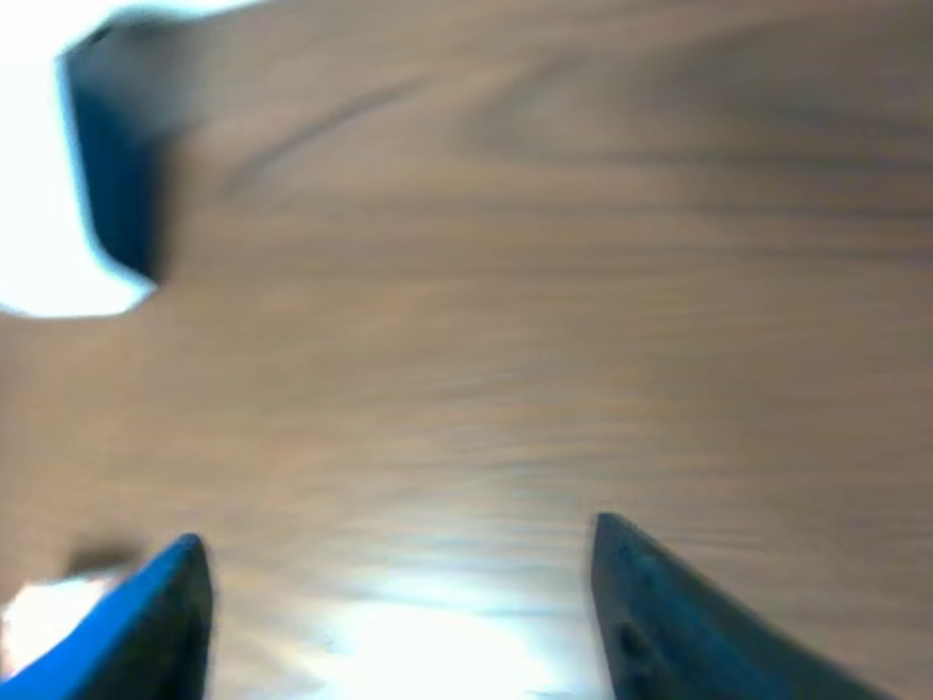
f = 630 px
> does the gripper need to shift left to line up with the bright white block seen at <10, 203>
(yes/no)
yes
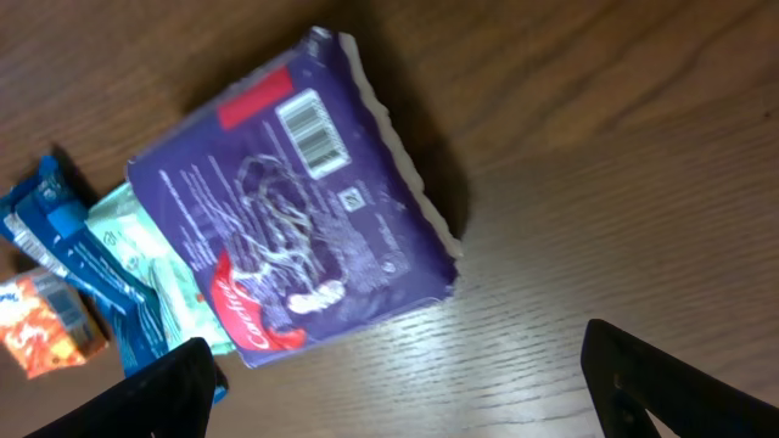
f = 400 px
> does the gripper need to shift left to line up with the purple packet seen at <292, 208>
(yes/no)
yes
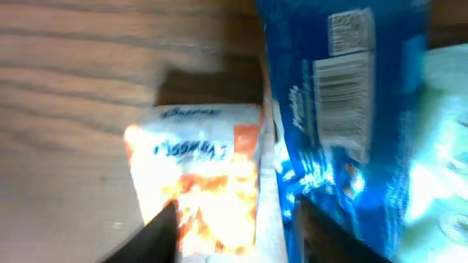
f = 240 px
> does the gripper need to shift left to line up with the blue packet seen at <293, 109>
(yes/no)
no
